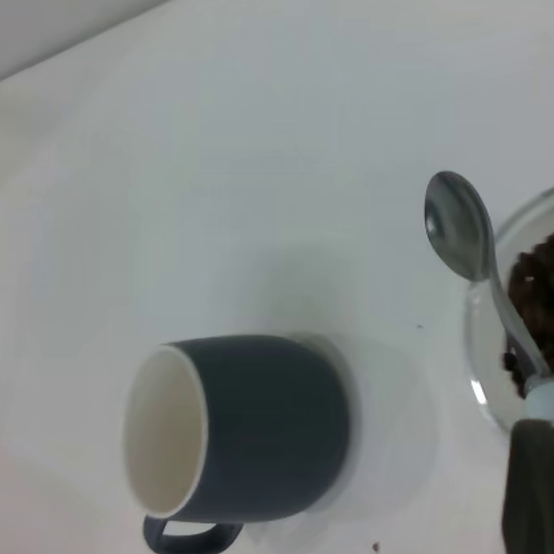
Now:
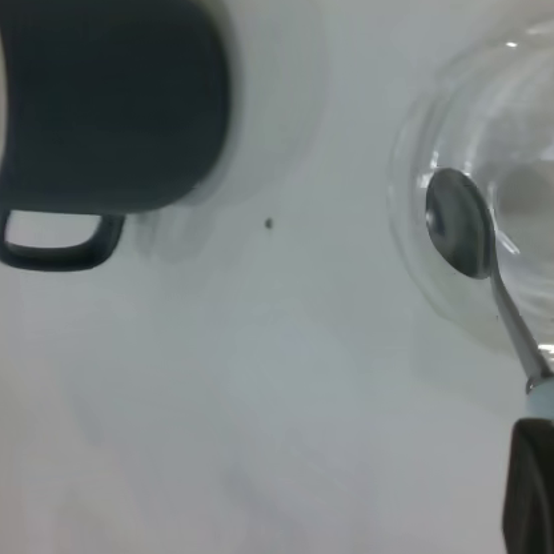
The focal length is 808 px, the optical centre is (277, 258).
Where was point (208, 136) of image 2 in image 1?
[331, 466]
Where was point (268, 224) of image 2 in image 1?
[376, 547]
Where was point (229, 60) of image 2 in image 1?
[350, 407]
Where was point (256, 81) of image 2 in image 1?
[373, 429]
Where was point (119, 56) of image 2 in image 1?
[279, 413]
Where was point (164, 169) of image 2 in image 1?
[298, 492]
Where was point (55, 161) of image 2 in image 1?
[227, 493]
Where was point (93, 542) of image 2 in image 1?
out of view
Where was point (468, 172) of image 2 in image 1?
out of view
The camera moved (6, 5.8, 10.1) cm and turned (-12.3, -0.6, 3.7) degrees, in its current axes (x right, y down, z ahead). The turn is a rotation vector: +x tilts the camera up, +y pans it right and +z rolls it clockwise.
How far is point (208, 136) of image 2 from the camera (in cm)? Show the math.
Same point in image 1: (331, 466)
Lens distortion: small
Corrected for the turn = (331, 466) rotated by (12.3, 0.6, -3.7) degrees = (345, 284)
Disparity in y = 284 − 136 = 148 px
Pixels from centre = 284 − 258 = 26 px
Depth = (focal length × move down − pixels from centre × move ahead) / disparity = (808 × 5.8 − 26 × 10.1) / 148 = (4686.4 − 262.6) / 148 = 4423.8 / 148 = 29.9 cm
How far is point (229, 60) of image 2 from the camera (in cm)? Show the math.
Same point in image 1: (350, 407)
Lens distortion: small
Corrected for the turn = (350, 407) rotated by (12.3, 0.6, -3.7) degrees = (361, 227)
Disparity in y = 227 − 60 = 167 px
Pixels from centre = 227 − 258 = -31 px
Depth = (focal length × move down − pixels from centre × move ahead) / disparity = (808 × 5.8 − (-31) × 10.1) / 167 = (4686.4 − (-313.1)) / 167 = 4999.5 / 167 = 29.9 cm
